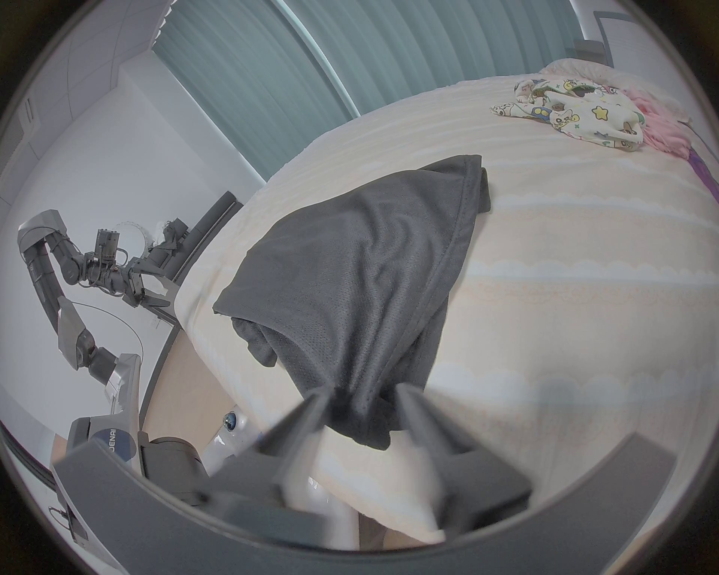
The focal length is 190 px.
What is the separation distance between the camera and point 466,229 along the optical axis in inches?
5.27

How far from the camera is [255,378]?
16.6cm

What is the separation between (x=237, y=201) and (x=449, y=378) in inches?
106.48

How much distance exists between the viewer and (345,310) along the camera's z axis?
14.8 cm

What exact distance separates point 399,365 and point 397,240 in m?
0.110

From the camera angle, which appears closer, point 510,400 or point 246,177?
point 510,400

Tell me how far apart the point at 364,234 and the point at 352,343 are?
0.114 m

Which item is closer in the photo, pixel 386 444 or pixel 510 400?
pixel 510 400

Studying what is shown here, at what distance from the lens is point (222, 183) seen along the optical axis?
1863 mm

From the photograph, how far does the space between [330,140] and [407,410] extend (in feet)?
3.483

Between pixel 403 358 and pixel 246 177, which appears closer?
pixel 403 358

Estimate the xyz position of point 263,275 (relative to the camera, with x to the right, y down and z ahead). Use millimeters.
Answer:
(-135, -18, 255)

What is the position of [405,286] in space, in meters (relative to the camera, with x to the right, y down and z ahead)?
(0.035, -0.001, 0.143)

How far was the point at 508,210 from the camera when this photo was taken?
13.4cm

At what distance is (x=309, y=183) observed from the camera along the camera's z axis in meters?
0.448

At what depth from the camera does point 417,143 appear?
0.294 metres

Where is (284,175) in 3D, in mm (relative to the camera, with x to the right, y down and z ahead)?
(-345, -520, 787)

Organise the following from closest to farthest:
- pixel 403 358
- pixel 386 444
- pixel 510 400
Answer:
pixel 510 400 < pixel 386 444 < pixel 403 358

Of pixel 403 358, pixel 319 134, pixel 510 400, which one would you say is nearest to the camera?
pixel 510 400

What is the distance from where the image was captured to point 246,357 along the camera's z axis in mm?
188

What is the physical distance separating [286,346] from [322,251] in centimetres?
10.9

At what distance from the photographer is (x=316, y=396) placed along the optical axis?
4.28 inches

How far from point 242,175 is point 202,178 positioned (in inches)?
19.66
